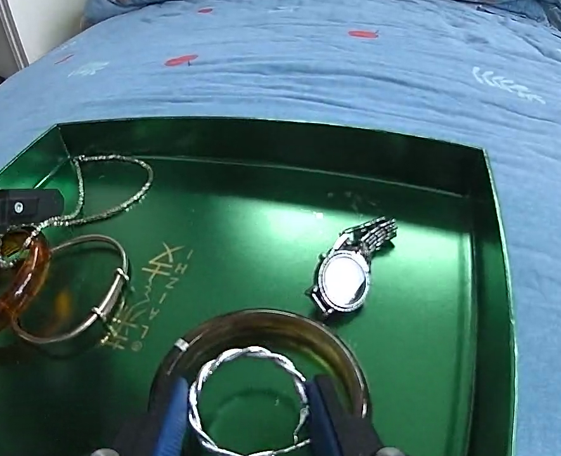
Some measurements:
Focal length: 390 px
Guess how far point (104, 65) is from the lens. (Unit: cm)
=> 50.7 centimeters
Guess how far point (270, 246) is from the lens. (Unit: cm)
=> 18.6 centimeters
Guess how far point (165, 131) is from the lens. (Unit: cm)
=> 24.1 centimeters
